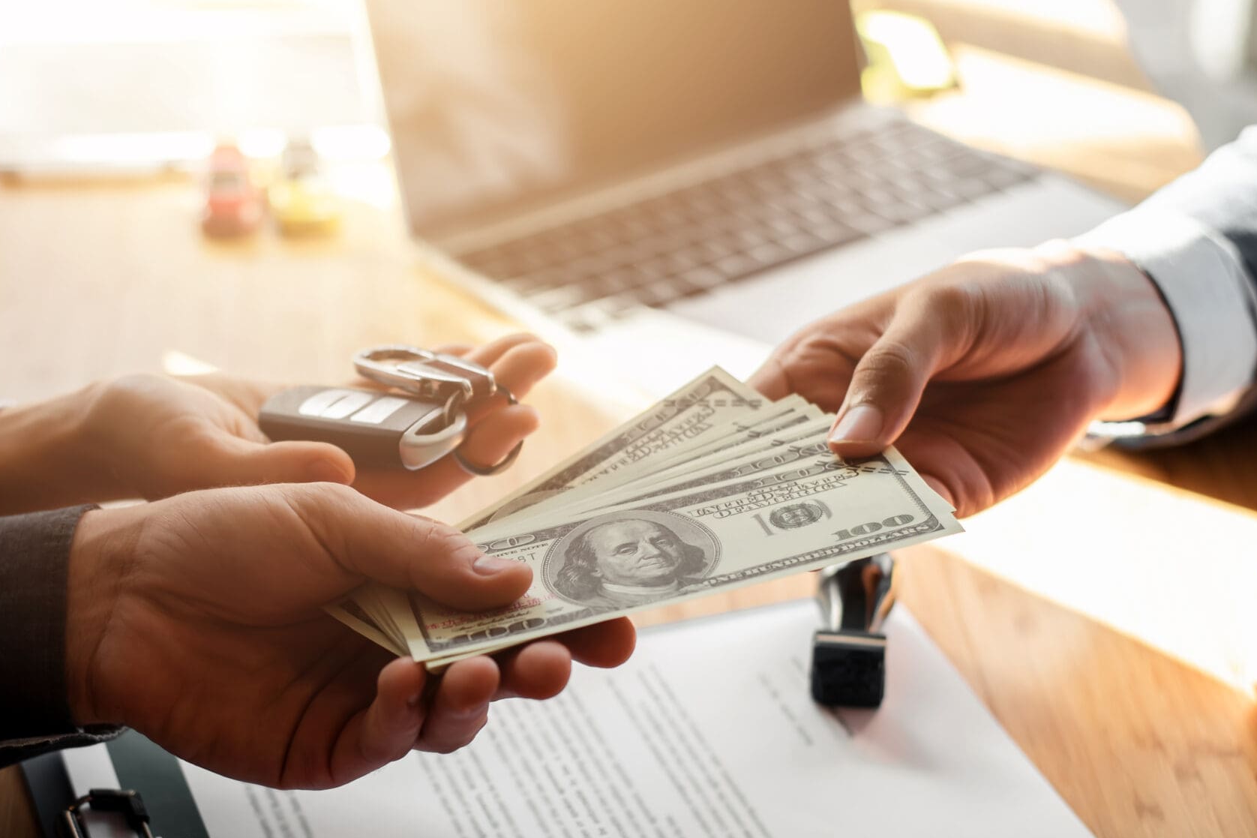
please estimate depth for the laptop keyboard at 742,220
[centimeters] -> roughly 74.2 cm
The white shirt cuff at 1193,303 or the surface at 1006,53: which one is nearer the camera? -> the white shirt cuff at 1193,303
Which is further into the scene, the surface at 861,161 or the surface at 1158,479? -> the surface at 861,161
what is distance of the surface at 429,118 to the camera
[centimeters] -> roughly 73.9 cm
Find the real distance, not the image one, between the white shirt cuff at 1193,303 and the laptop keyboard at 742,220. [centimeters] -> roughly 19.3 cm
